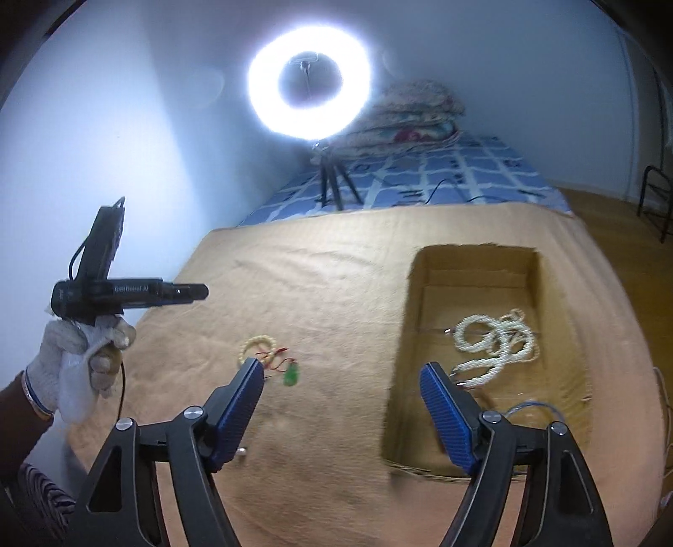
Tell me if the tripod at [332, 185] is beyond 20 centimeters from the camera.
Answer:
yep
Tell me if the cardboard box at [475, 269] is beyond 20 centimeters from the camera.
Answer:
yep
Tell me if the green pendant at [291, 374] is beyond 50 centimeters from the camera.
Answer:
nope
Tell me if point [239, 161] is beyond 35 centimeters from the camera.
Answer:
yep
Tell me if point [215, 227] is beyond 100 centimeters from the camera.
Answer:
nope
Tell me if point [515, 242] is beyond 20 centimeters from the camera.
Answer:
yep
